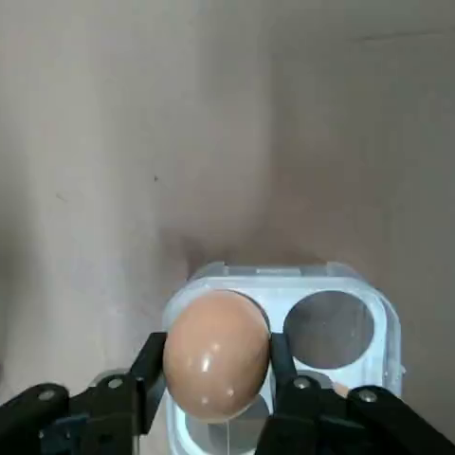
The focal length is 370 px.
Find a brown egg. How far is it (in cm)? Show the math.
Pixel: (216, 355)
Endpoints: (216, 290), (216, 423)
Size in the image = 423 − 290 = 133 px
Real size ≈ 4.8 cm
Depth = focal length × real size ÷ size in the image = 370 × 4.8 ÷ 133 = 13.4 cm
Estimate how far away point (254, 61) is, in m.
0.173
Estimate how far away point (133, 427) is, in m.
0.084
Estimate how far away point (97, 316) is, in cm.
20.1
